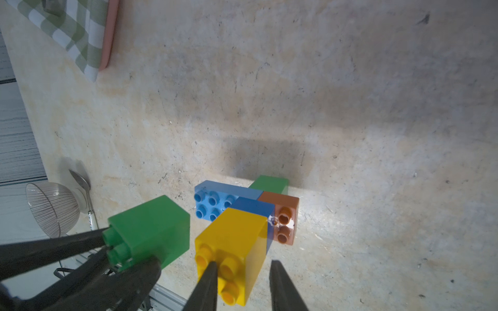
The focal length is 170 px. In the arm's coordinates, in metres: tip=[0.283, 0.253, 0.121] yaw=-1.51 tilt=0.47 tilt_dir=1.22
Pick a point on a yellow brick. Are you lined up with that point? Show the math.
Yellow brick: pixel (230, 243)
Going straight down, the gripper lands at: (247, 264)
Gap right in the image: about -0.009 m
Gap up in the image: about 0.011 m
Image right, in the arm's axes = (cos(yaw), sin(yaw)) = (cos(-1.51), sin(-1.51)) = (0.061, -0.998)
Image up, in the arm's axes = (-sin(yaw), cos(yaw)) = (0.998, 0.061)
Move = gap right * image right + gap up * image up = -0.009 * (0.061, -0.998) + 0.011 * (0.998, 0.061) = (0.010, 0.010) m
New position = tip + move = (0.283, 0.253) + (0.010, 0.010) = (0.293, 0.263) m
Length of the move = sqrt(0.010^2 + 0.010^2) = 0.014 m
Lined up (within 0.02 m)? 0.014 < 0.02, so yes
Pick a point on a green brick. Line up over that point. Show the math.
Green brick: pixel (275, 185)
Going straight down, the gripper lands at: (247, 264)
Gap right in the image: about -0.011 m, after correcting for the viewing angle (in raw pixels, the point is right of the landing spot)
Gap up in the image: about 0.008 m
Image right, in the arm's axes = (cos(yaw), sin(yaw)) = (cos(-1.51), sin(-1.51)) = (0.061, -0.998)
Image up, in the arm's axes = (-sin(yaw), cos(yaw)) = (0.998, 0.061)
Move = gap right * image right + gap up * image up = -0.011 * (0.061, -0.998) + 0.008 * (0.998, 0.061) = (0.007, 0.011) m
New position = tip + move = (0.283, 0.253) + (0.007, 0.011) = (0.290, 0.264) m
Length of the move = sqrt(0.007^2 + 0.011^2) = 0.013 m
Lined up to begin with (within 0.02 m)? 0.013 < 0.02, so yes
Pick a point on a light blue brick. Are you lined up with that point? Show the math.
Light blue brick: pixel (215, 196)
Going straight down, the gripper lands at: (247, 264)
Gap right in the image: about -0.055 m
Gap up in the image: about 0.005 m
Image right, in the arm's axes = (cos(yaw), sin(yaw)) = (cos(-1.51), sin(-1.51)) = (0.061, -0.998)
Image up, in the arm's axes = (-sin(yaw), cos(yaw)) = (0.998, 0.061)
Move = gap right * image right + gap up * image up = -0.055 * (0.061, -0.998) + 0.005 * (0.998, 0.061) = (0.002, 0.055) m
New position = tip + move = (0.283, 0.253) + (0.002, 0.055) = (0.285, 0.308) m
Length of the move = sqrt(0.002^2 + 0.055^2) = 0.055 m
Lined up (within 0.02 m)? 0.055 >= 0.02, so no
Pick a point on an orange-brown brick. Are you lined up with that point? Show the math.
Orange-brown brick: pixel (286, 203)
Going straight down, the gripper lands at: (247, 264)
Gap right in the image: about 0.008 m
Gap up in the image: about 0.010 m
Image right, in the arm's axes = (cos(yaw), sin(yaw)) = (cos(-1.51), sin(-1.51)) = (0.061, -0.998)
Image up, in the arm's axes = (-sin(yaw), cos(yaw)) = (0.998, 0.061)
Move = gap right * image right + gap up * image up = 0.008 * (0.061, -0.998) + 0.010 * (0.998, 0.061) = (0.010, -0.007) m
New position = tip + move = (0.283, 0.253) + (0.010, -0.007) = (0.293, 0.246) m
Length of the move = sqrt(0.010^2 + (-0.007)^2) = 0.012 m
Lined up (within 0.02 m)? 0.012 < 0.02, so yes
